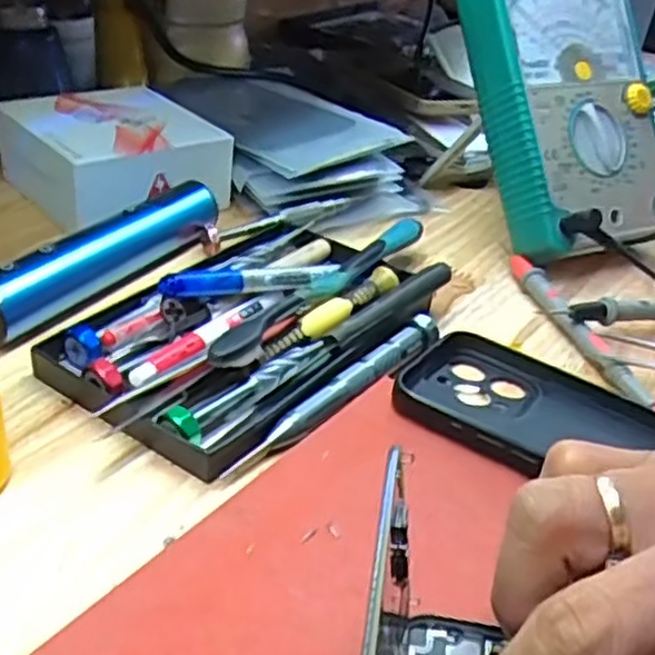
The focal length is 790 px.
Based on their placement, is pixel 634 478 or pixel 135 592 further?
pixel 135 592

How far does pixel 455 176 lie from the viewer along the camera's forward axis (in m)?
0.554

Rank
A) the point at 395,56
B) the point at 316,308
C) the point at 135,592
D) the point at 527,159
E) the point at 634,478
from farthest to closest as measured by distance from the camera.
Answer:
1. the point at 395,56
2. the point at 527,159
3. the point at 316,308
4. the point at 135,592
5. the point at 634,478

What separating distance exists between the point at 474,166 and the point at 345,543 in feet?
1.187

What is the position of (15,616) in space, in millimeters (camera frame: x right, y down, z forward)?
(-93, 86, 226)

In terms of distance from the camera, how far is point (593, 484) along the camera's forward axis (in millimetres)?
184

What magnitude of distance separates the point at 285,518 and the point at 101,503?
0.065 m

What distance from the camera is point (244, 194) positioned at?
1.555 feet

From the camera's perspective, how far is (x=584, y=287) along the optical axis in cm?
45.3

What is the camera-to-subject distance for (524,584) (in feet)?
0.596

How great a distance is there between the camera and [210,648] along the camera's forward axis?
21.5 cm

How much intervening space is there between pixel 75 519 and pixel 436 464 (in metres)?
0.132

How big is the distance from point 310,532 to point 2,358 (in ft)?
0.513

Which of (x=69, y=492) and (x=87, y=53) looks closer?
(x=69, y=492)

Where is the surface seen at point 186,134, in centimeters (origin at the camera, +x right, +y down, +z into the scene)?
(-8.2, -11.2, 45.7)

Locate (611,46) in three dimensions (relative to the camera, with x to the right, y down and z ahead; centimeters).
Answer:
(16.8, -16.7, 48.1)

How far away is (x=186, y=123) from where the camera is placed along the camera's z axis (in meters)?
0.468

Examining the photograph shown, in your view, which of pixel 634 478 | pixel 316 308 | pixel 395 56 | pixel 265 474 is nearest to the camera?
pixel 634 478

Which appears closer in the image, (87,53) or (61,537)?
(61,537)

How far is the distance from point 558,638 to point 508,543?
0.028m

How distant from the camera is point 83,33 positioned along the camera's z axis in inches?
21.24

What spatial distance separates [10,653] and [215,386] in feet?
0.419

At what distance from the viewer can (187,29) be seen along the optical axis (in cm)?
58.4
